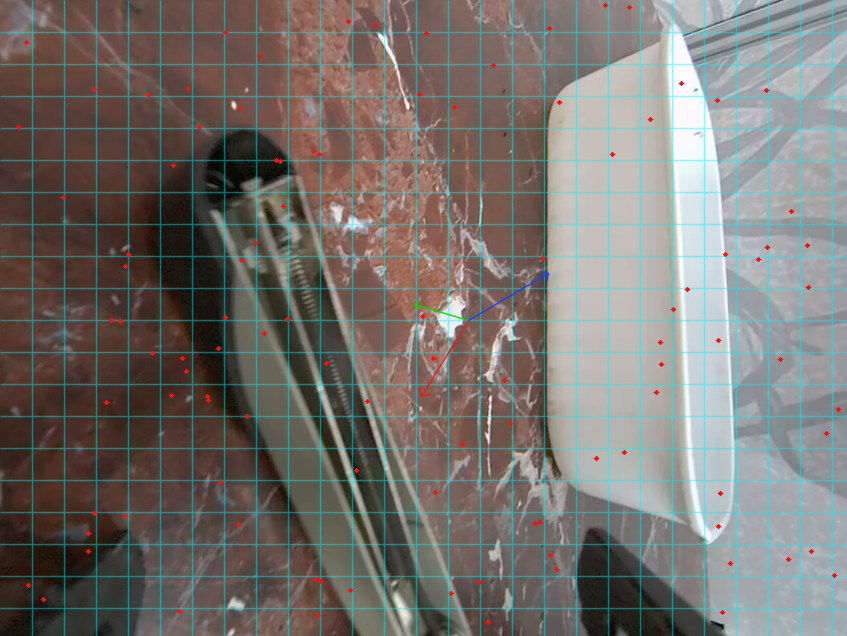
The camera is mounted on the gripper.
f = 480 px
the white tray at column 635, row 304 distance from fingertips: 18.5 cm.
